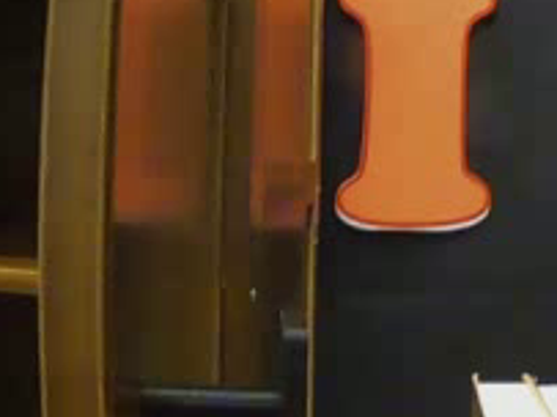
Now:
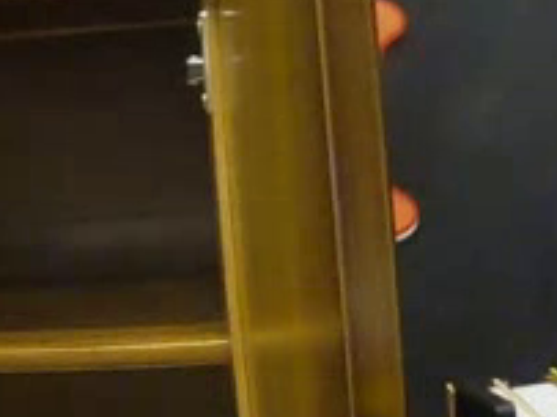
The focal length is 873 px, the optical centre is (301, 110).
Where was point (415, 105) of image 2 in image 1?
[505, 88]
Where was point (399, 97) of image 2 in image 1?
[484, 78]
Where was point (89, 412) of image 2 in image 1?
hidden
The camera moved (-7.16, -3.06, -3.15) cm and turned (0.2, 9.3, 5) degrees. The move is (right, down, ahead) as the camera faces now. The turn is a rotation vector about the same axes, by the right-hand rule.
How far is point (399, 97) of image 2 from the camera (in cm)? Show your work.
Match in image 1: (484, 78)
Lens distortion: small
Corrected for the turn = (484, 78) rotated by (-0.2, -9.3, -5) degrees = (337, 72)
Shift in x = 337 − 399 = -62 px
Pixels from centre = 337 − 301 = 36 px
Depth = (focal length × move right − pixels from centre × move ahead) / shift = (873 × (-7.16) − 36 × (-3.15)) / (-62) = (-6250.68 − (-113.4)) / (-62) = -6137.28 / (-62) = 99.0 cm
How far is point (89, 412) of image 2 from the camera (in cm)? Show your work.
Match in image 1: hidden, so can't triangulate
Depth by eye ≈ 79.3 cm
